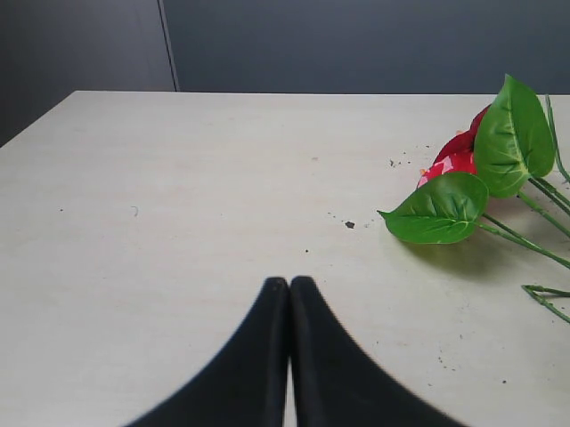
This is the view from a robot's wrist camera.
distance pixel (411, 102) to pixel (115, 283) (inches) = 18.4
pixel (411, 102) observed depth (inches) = 24.8
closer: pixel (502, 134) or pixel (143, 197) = pixel (502, 134)
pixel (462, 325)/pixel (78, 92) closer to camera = pixel (462, 325)
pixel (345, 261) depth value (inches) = 14.4
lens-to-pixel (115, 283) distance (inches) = 13.9
